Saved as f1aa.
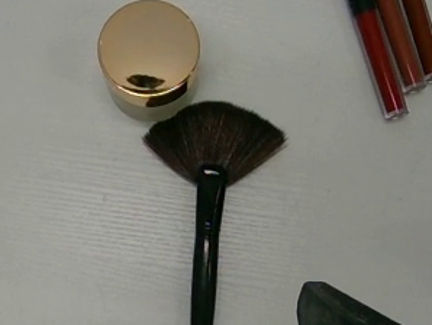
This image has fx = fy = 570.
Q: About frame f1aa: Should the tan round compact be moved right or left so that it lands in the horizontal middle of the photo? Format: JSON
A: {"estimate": "right"}
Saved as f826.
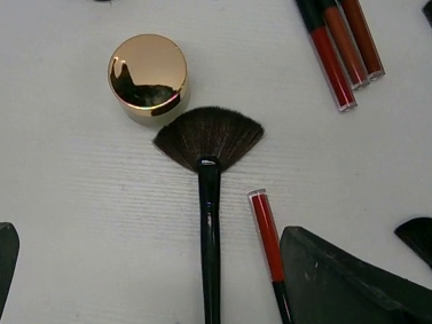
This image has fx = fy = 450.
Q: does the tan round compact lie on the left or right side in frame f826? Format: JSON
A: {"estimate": "left"}
